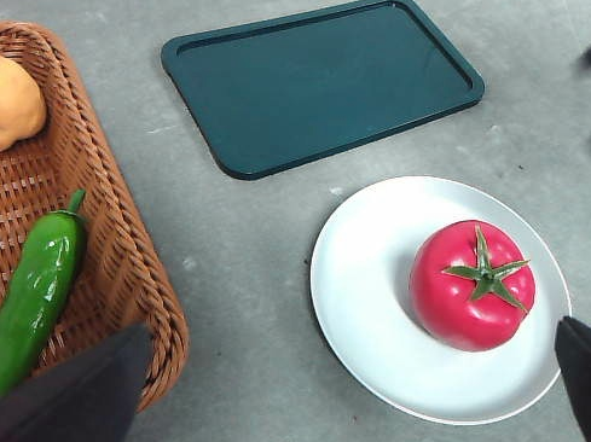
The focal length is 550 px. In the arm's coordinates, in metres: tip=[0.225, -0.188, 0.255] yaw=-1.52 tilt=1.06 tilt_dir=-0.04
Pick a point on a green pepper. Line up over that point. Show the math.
Green pepper: at (27, 300)
Where the gripper would land: below the image
Error right in the image ≈ -0.155 m
Error up in the image ≈ 0.099 m
Image right, in the arm's axes = (cos(yaw), sin(yaw)) = (cos(-1.52), sin(-1.52)) = (0.051, -0.999)
Image up, in the arm's axes = (-sin(yaw), cos(yaw)) = (0.999, 0.051)
Move = error right × image right + error up × image up = -0.155 × (0.051, -0.999) + 0.099 × (0.999, 0.051) = (0.091, 0.160) m
Goal = tip + move = (0.225, -0.188) + (0.091, 0.160) = (0.316, -0.028) m
Length of the move = √(0.091² + 0.160²) = 0.184 m
Already lined up (within 0.02 m)? 0.184 ≥ 0.02, so no
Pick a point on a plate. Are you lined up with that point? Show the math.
Plate: at (365, 275)
Where the gripper would land: below the image
Error right in the image ≈ 0.040 m
Error up in the image ≈ 0.154 m
Image right, in the arm's axes = (cos(yaw), sin(yaw)) = (cos(-1.52), sin(-1.52)) = (0.051, -0.999)
Image up, in the arm's axes = (-sin(yaw), cos(yaw)) = (0.999, 0.051)
Move = error right × image right + error up × image up = 0.040 × (0.051, -0.999) + 0.154 × (0.999, 0.051) = (0.156, -0.032) m
Goal = tip + move = (0.225, -0.188) + (0.156, -0.032) = (0.381, -0.220) m
Length of the move = √(0.156² + (-0.032)²) = 0.159 m
Lined up (within 0.02 m)? 0.159 ≥ 0.02, so no
